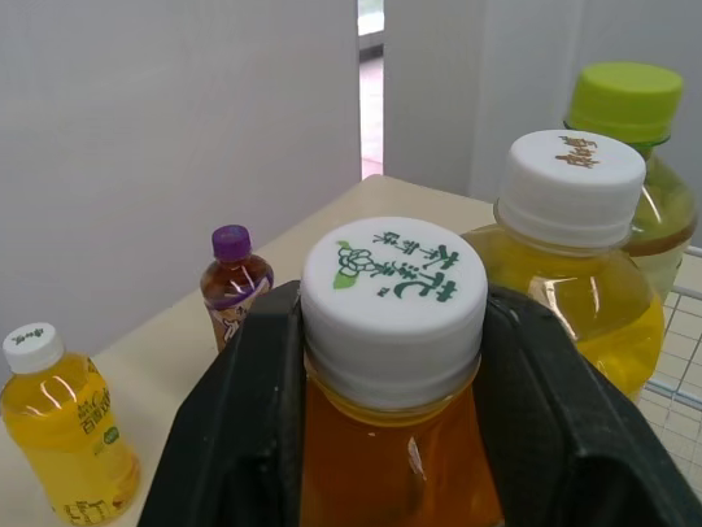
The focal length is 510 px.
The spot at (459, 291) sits 0.079 m from the camera.
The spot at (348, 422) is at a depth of 0.086 m.
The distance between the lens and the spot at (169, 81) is 0.582 m.
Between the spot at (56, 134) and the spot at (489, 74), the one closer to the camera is the spot at (56, 134).
